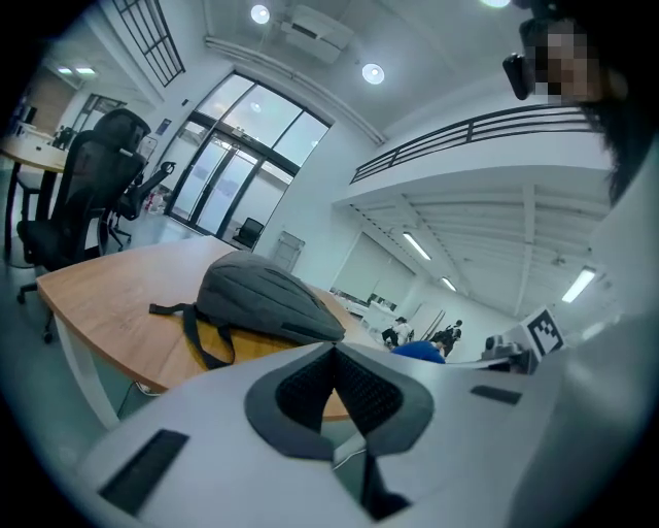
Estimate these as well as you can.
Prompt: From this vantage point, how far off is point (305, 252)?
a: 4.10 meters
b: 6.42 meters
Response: a

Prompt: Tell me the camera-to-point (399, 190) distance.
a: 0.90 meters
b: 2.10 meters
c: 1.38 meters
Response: b

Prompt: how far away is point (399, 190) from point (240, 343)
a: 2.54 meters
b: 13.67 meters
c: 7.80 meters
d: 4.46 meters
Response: a

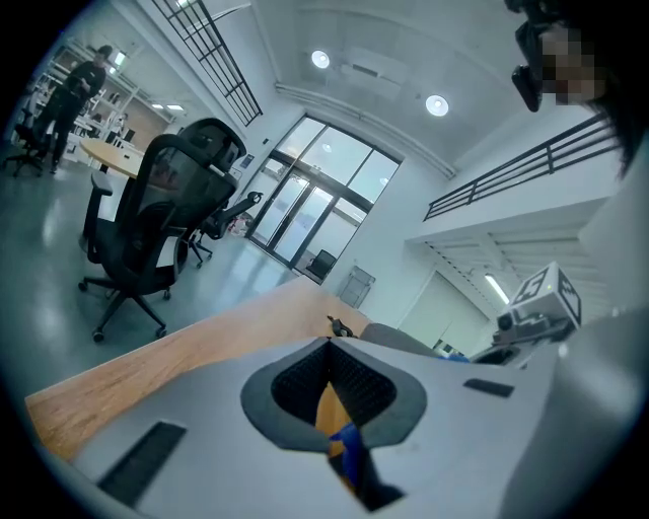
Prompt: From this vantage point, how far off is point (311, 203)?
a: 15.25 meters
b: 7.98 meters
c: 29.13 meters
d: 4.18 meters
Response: d

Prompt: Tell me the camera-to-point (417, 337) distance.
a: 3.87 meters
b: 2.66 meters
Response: a

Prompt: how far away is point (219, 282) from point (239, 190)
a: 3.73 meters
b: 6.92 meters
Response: a

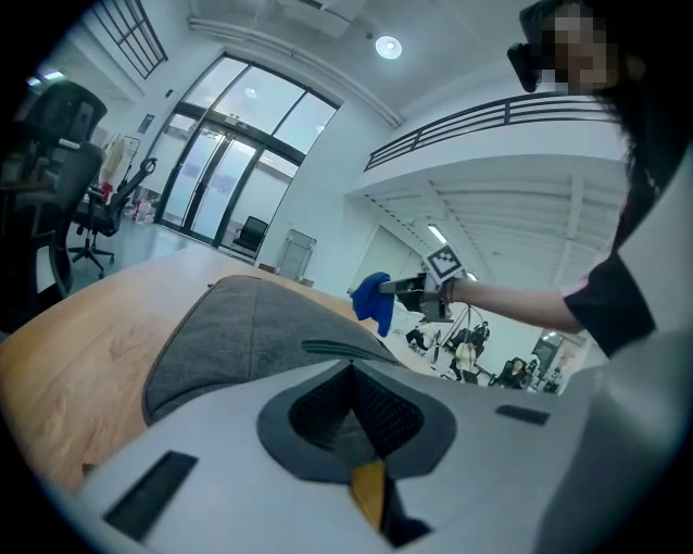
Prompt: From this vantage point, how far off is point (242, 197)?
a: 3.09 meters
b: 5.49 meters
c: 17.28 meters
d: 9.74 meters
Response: a

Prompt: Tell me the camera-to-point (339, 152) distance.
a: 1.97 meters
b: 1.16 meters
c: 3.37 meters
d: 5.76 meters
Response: c

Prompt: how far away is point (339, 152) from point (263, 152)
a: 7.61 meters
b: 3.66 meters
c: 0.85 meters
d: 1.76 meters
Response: d

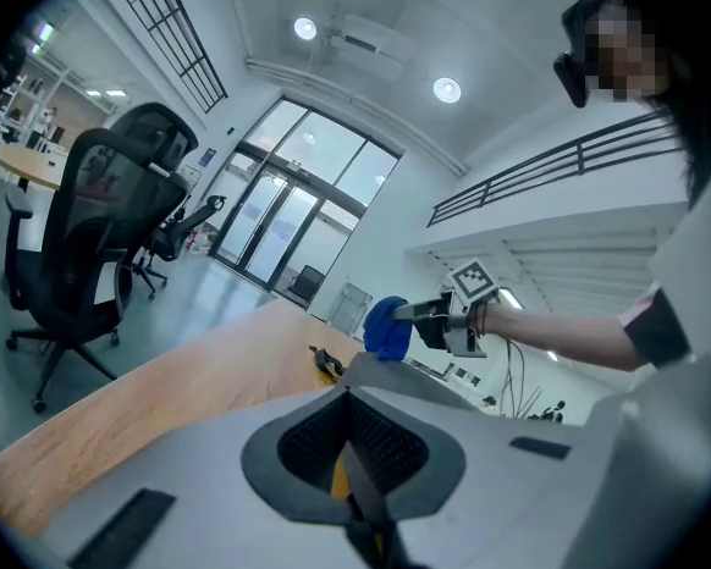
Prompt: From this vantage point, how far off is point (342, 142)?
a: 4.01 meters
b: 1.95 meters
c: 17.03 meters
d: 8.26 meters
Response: a

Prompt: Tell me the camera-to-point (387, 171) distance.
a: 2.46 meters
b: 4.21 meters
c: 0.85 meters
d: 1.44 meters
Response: b

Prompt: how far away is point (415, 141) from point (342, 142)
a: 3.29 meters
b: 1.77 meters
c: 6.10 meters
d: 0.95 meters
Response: b

